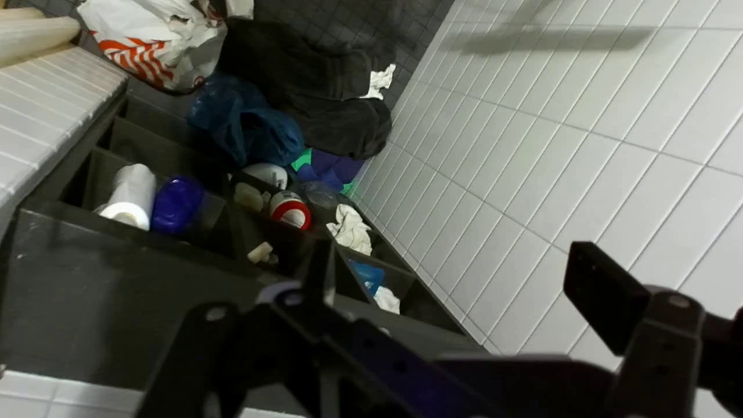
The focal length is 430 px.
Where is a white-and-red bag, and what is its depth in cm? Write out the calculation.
Pixel: (161, 38)
Edge pixels: (99, 46), (221, 46)
Apparent span = 221 - 99 = 122 px
Real span ≈ 32.7 cm
Depth = focal length * real span / apparent span = 430 * 32.7 / 122 = 115.3 cm
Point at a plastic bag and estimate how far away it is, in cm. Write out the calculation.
Pixel: (253, 131)
Edge pixels: (203, 88), (289, 164)
Apparent span = sqrt((289 - 203)^2 + (164 - 88)^2) = 115 px
Real span ≈ 33.4 cm
Depth = focal length * real span / apparent span = 430 * 33.4 / 115 = 124.9 cm
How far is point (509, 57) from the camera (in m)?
1.19
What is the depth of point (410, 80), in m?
1.62
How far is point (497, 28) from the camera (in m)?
1.28
